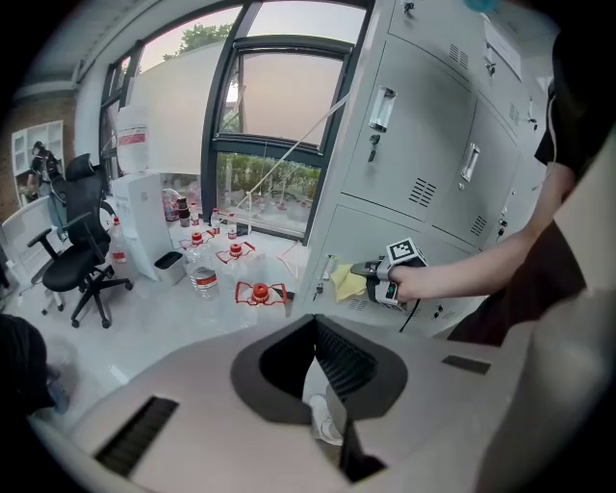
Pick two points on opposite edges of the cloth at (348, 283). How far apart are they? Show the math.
Actual span ≈ 9.8 cm
Endpoints: (342, 264), (352, 295)
Span in the image = √((352 − 342)² + (295 − 264)²) = 33 px
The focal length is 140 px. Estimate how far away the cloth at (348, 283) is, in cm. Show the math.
Distance from the camera = focal length × actual span / span in the image = 140 × 9.8 / 33 = 41.6 cm
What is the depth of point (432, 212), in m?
0.334
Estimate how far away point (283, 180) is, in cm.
106.9
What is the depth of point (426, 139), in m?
0.247
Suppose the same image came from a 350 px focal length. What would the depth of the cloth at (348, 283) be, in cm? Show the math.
Distance from the camera = focal length × actual span / span in the image = 350 × 9.8 / 33 = 103.9 cm
